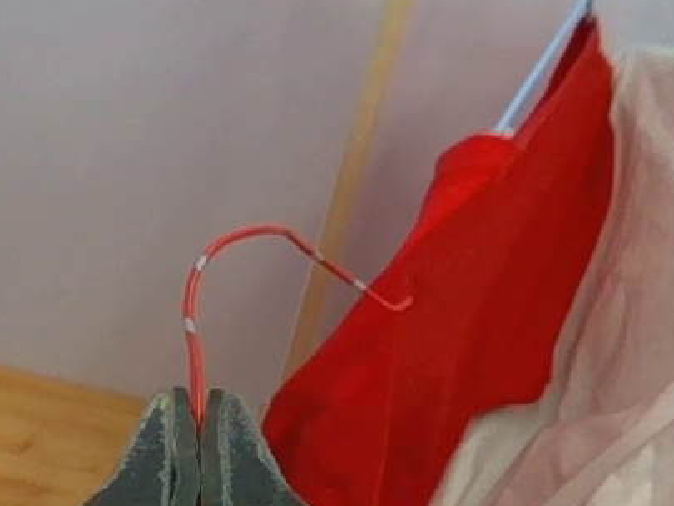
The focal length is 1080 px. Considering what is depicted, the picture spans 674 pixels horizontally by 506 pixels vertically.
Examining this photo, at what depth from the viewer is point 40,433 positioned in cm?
87.7

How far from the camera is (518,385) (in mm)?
783

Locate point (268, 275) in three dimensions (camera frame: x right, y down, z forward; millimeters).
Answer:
(-57, 18, 861)

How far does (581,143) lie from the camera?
716 mm

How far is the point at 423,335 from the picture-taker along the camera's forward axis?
0.531 meters

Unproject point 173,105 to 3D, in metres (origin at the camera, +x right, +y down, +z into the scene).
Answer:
(-0.120, -0.106, 0.778)

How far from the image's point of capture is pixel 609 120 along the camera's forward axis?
2.425ft

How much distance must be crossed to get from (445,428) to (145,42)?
333 millimetres

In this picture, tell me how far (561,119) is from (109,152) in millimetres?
345

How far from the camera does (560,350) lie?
2.607 feet

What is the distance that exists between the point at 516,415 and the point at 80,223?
1.184ft

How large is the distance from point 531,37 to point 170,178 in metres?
0.278

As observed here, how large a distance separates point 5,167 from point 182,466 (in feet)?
2.445

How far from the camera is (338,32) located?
2.441 ft

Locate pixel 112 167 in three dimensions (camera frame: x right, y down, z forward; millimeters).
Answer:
(-172, -65, 809)

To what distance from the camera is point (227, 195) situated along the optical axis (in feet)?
2.693

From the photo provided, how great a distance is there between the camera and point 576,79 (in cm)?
61.7
